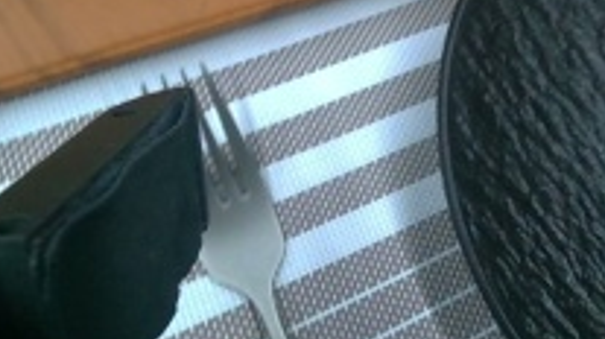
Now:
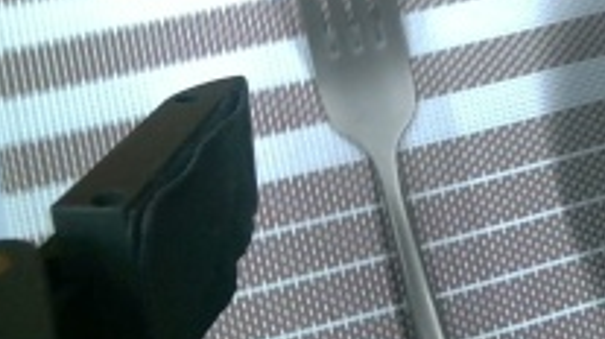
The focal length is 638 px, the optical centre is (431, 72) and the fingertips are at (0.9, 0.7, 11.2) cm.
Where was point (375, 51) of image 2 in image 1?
[241, 203]
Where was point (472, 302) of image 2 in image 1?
out of view
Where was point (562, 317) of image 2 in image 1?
out of view
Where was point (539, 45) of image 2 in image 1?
[384, 172]
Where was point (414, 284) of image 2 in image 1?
out of view
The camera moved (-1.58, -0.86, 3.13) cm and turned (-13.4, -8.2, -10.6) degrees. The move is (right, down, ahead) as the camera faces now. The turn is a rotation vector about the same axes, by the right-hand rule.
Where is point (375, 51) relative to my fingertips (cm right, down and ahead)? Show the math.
Match in image 1: (241, 203)
Lens distortion: small
Without the rotation = (241, 203) rotated by (13.4, 8.2, 10.6) degrees = (333, 24)
Disparity in x = 333 - 375 = -42 px
Pixels from centre = 333 - 431 = -98 px
Depth = (focal length * move right - pixels from centre * move ahead) / disparity = (638 * (-1.58) - (-98) * 3.13) / (-42) = (-1008.04 - (-306.74)) / (-42) = -701.3 / (-42) = 16.7 cm
Right of the camera = (x - centre x) * depth / focal length = (375 - 431) * 16.7 / 638 = -1.5 cm
Down from the camera = (y - centre y) * depth / focal length = (51 - 72) * 16.7 / 638 = -0.5 cm
From the fingertips = (right, down, depth) - fingertips = (-1.5, -0.5, 16.7) - (0.9, 0.7, 11.2) = (-2.4, -1.2, 5.5) cm
Would the fingertips close on that exact spot? no
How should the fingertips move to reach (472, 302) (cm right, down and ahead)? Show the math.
Match in image 1: out of view, so can't triangulate
Estimated depth ≈ 16.0 cm
Right of the camera = (x - centre x) * depth / focal length = (472 - 431) * 16.0 / 638 = 1.0 cm
Down from the camera = (y - centre y) * depth / focal length = (302 - 72) * 16.0 / 638 = 5.8 cm
From the fingertips = (right, down, depth) - fingertips = (1.0, 5.8, 16.0) - (0.9, 0.7, 11.2) = (0.1, 5.1, 4.8) cm
Would the fingertips close on that exact spot? no
